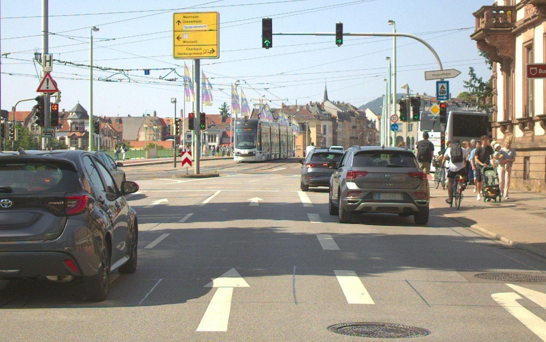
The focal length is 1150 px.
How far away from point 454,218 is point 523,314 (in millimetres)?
14240

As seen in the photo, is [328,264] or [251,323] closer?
[251,323]

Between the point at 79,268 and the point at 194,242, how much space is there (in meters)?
7.78

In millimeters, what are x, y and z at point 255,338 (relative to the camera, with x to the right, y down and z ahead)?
(-134, 1291, 8949)

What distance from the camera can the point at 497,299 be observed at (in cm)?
1156

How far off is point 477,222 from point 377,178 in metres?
2.68

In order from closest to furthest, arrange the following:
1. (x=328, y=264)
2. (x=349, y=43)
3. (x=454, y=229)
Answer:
1. (x=328, y=264)
2. (x=454, y=229)
3. (x=349, y=43)

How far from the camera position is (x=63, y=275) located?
33.6 ft

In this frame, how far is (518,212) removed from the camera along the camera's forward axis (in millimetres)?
25855

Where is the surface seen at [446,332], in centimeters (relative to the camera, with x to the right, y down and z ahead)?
(143, 133, 954)

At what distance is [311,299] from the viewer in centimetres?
1132

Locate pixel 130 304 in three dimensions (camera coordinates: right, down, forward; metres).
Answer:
(-1.34, 1.24, 10.81)

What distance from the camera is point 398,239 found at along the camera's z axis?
19.1 metres

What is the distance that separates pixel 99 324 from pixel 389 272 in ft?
16.1

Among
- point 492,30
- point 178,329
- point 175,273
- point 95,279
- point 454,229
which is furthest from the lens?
point 492,30

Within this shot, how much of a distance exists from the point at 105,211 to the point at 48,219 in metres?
0.51

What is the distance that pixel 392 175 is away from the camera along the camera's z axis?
875 inches

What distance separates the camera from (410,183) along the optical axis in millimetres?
22228

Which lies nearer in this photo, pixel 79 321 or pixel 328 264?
pixel 79 321

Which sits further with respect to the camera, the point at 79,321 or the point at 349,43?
the point at 349,43

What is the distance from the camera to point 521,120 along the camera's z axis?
40.1 m

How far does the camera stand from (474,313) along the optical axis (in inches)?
418

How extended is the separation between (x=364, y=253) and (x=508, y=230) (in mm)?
5274
